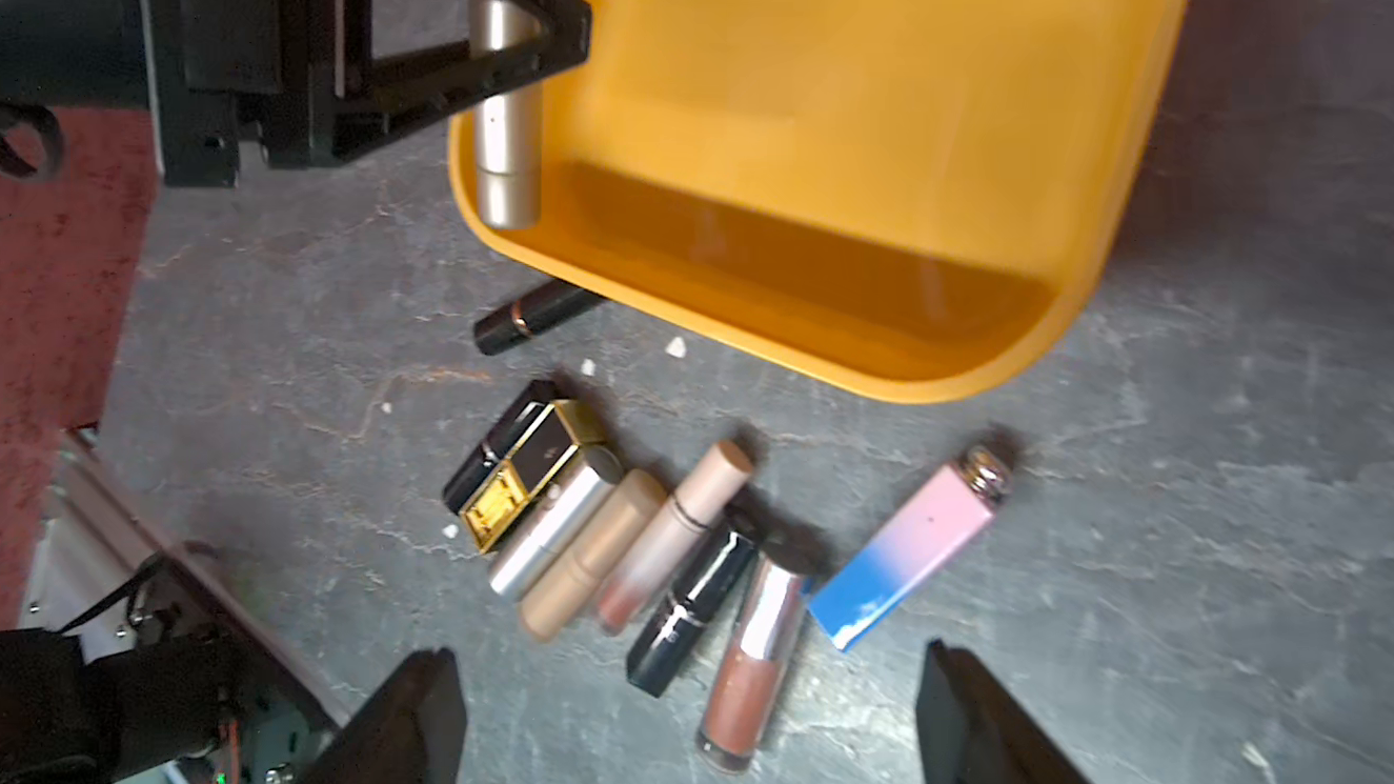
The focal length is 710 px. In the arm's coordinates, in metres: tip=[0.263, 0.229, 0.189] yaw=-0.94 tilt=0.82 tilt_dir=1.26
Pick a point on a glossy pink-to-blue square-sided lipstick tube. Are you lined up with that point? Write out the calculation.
Glossy pink-to-blue square-sided lipstick tube: at (949, 508)
Going straight down, the gripper lands at: (946, 538)
Error right in the image: about 0.001 m
Error up in the image: about 0.008 m
Image right, in the arm's axes = (cos(yaw), sin(yaw)) = (cos(-0.94), sin(-0.94)) = (0.590, -0.808)
Image up, in the arm's axes = (-sin(yaw), cos(yaw)) = (0.808, 0.590)
Move = error right * image right + error up * image up = 0.001 * (0.590, -0.808) + 0.008 * (0.808, 0.590) = (0.007, 0.004) m
Goal = tip + move = (0.263, 0.229) + (0.007, 0.004) = (0.270, 0.233) m
Length of the move = sqrt(0.007^2 + 0.004^2) = 0.008 m
Lined up (within 0.02 m)? 0.008 < 0.02, so yes
